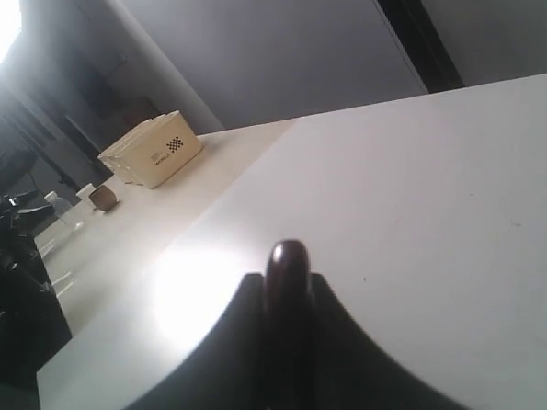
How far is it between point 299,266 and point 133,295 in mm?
800

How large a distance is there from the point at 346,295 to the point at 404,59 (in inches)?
36.67

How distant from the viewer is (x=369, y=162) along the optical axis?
2.290 feet

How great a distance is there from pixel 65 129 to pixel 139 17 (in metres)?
1.08

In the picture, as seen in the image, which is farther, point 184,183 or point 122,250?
point 184,183

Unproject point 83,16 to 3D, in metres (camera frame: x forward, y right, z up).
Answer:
(2.833, -1.196, 1.189)

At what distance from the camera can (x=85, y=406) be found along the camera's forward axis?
25.19 inches

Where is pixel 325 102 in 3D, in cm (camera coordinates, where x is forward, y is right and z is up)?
(162.2, 19.0, 37.1)

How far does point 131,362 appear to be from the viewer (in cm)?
65.9

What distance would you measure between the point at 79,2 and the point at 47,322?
84.27 inches

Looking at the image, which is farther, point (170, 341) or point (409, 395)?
point (170, 341)

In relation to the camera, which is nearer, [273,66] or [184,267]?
[184,267]

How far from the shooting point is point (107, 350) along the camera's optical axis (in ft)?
2.41

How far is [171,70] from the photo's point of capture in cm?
236.8

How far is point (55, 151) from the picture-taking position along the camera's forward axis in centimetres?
287.8

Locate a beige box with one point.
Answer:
(154, 149)

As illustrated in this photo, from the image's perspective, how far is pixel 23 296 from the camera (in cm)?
119.8

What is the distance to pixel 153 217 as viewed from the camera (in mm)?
1183
